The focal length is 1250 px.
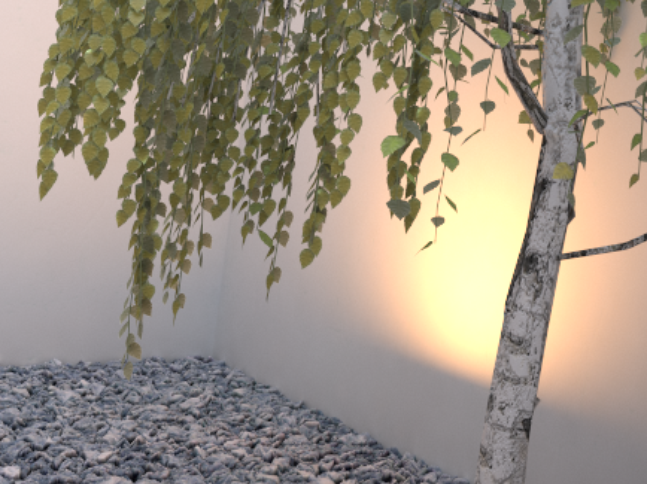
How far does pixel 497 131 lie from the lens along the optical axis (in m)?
3.48

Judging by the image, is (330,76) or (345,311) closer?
(330,76)

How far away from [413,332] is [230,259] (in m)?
1.20

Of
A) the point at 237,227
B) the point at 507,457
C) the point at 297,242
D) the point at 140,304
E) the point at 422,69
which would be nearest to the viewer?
the point at 422,69

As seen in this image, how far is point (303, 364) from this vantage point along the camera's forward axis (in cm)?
431

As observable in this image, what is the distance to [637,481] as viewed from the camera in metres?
2.95

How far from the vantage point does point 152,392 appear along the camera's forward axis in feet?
13.9

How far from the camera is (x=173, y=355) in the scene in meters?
4.79

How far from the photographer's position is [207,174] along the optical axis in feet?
6.09

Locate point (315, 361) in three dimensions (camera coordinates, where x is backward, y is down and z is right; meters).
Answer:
(-4.24, 0.39, -0.01)

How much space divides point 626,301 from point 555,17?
88 centimetres

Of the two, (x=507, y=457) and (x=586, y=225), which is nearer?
(x=507, y=457)

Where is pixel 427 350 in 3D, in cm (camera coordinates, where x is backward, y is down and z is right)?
(-371, 32, 31)

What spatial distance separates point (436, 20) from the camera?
1521mm

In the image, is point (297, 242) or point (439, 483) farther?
point (297, 242)

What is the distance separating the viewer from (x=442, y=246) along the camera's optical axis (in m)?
3.67

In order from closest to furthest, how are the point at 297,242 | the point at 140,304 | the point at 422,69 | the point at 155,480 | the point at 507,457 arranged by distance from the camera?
the point at 422,69 < the point at 140,304 < the point at 507,457 < the point at 155,480 < the point at 297,242

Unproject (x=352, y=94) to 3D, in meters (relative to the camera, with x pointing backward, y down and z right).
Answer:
(-1.55, -0.18, 0.03)

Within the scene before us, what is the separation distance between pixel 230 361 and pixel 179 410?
0.66 m

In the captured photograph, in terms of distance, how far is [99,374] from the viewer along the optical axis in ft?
14.5

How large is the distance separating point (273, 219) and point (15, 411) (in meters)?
1.11

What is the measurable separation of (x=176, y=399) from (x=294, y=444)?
0.56m

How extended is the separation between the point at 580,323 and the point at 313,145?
1.46m
